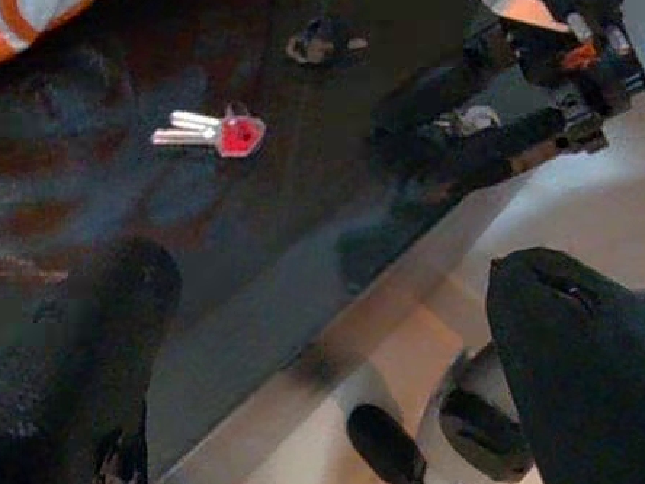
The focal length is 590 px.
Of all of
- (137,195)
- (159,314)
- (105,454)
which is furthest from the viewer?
(137,195)

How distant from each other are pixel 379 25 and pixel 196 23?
0.11m

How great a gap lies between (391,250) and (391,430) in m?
0.57

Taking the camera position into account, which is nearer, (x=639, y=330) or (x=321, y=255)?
(x=639, y=330)

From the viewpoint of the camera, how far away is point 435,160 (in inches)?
12.07

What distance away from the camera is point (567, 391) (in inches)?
3.13

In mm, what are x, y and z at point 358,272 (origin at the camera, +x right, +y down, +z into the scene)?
(16, 15, 280)

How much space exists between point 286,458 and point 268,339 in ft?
1.82

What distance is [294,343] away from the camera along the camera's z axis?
259mm

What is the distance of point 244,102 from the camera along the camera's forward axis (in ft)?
1.01

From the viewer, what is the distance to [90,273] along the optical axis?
82 mm

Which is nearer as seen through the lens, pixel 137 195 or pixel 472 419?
pixel 137 195

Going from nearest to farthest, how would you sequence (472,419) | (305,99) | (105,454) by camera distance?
(105,454) → (305,99) → (472,419)

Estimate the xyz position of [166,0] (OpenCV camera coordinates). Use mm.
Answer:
(-91, -140, 329)

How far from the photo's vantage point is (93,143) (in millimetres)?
282

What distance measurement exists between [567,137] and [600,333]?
19.6 centimetres

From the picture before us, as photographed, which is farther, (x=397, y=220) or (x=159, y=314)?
(x=397, y=220)

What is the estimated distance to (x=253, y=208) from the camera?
282mm

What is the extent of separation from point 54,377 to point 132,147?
0.24 m

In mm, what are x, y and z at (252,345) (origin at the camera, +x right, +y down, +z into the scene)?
(-31, 45, 255)

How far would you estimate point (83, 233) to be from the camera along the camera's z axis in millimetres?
260

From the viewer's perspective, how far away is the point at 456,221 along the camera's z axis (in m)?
0.35
